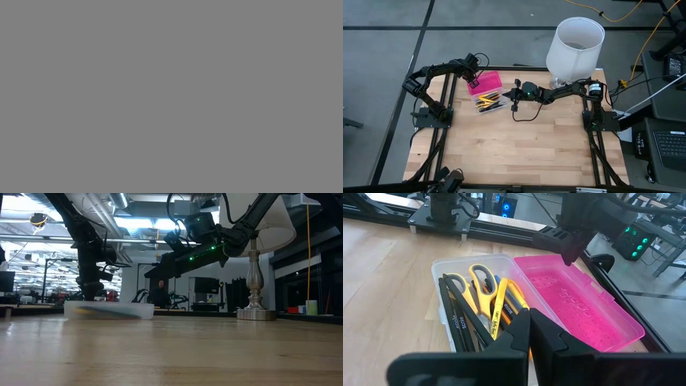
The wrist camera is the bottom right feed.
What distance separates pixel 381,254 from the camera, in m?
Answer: Close to 0.298 m.
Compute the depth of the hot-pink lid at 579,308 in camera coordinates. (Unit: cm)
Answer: 31.0 cm, roughly.
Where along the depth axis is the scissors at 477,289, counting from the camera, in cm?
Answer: About 25.3 cm from the camera.
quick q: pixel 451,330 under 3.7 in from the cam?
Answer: nope
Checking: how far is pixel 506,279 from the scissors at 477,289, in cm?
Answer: The distance is about 5.1 cm.
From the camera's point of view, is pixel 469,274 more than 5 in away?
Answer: yep
